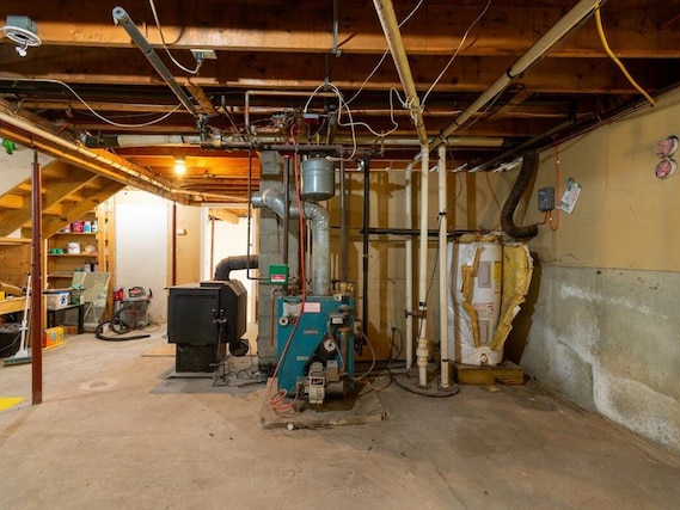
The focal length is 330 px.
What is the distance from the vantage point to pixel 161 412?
7.67 ft

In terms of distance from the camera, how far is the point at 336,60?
2.10 metres

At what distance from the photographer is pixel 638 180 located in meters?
2.25

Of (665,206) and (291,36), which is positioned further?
(665,206)

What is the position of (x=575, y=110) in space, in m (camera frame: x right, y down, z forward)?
(1.73, -1.07, 2.52)

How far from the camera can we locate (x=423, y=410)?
2499 mm

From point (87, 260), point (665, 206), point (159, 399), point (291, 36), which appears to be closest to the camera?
point (291, 36)

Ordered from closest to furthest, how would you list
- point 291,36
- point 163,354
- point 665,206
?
1. point 291,36
2. point 665,206
3. point 163,354

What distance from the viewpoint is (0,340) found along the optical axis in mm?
3439

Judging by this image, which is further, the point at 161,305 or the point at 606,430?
the point at 161,305

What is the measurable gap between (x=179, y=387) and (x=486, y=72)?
335cm

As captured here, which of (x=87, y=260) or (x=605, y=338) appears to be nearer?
(x=605, y=338)

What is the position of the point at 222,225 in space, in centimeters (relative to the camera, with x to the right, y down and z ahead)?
(-283, -72, 774)

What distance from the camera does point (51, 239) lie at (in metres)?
5.14

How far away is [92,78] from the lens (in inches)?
76.9

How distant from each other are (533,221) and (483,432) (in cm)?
202

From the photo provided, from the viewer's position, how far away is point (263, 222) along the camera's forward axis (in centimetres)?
313

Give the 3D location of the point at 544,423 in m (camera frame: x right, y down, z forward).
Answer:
(1.42, 1.17, 2.36)

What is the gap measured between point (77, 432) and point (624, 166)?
13.3 ft

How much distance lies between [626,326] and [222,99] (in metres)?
3.17

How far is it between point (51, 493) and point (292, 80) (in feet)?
8.49

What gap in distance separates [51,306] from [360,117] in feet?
14.5

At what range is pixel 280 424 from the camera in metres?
2.17
